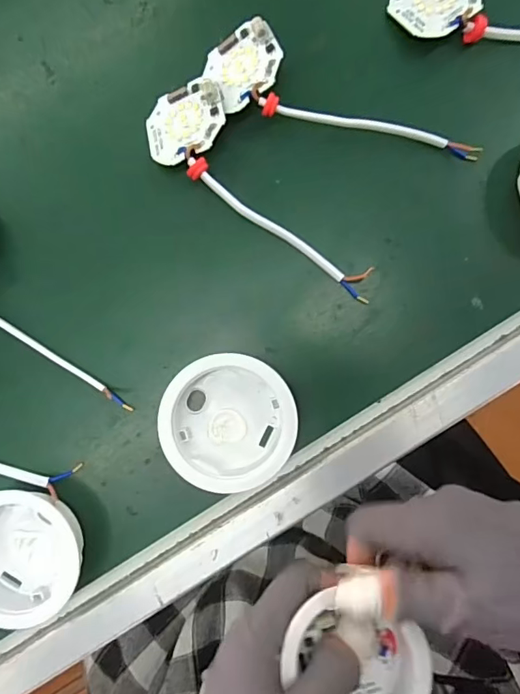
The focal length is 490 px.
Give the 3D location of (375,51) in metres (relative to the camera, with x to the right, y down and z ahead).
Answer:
(0.067, -0.171, 0.286)

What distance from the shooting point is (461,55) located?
28.7cm

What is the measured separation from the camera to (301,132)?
0.287m

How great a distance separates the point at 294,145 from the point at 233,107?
40 millimetres

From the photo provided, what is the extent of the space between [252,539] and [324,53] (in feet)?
0.914

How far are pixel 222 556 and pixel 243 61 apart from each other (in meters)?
0.279

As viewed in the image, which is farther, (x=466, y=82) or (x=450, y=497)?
(x=466, y=82)

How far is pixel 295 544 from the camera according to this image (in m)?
0.409

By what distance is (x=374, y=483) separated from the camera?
0.395m

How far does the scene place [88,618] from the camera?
10.94 inches

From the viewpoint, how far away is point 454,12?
276mm

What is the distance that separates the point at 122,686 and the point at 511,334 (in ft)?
1.254

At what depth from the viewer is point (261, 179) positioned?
0.287m

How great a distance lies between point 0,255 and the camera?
0.297m

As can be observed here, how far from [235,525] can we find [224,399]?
70mm

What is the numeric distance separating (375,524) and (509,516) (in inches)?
2.53

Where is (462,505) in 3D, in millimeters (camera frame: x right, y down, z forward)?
(99, 78, 241)

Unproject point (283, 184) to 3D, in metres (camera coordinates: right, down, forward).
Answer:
(0.014, -0.095, 0.289)

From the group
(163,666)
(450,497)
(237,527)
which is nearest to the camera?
(450,497)

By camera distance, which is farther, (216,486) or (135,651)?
(135,651)

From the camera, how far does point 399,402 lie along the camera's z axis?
11.15 inches

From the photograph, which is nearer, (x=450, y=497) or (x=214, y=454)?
(x=450, y=497)

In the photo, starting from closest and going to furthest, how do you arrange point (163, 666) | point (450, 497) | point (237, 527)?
1. point (450, 497)
2. point (237, 527)
3. point (163, 666)
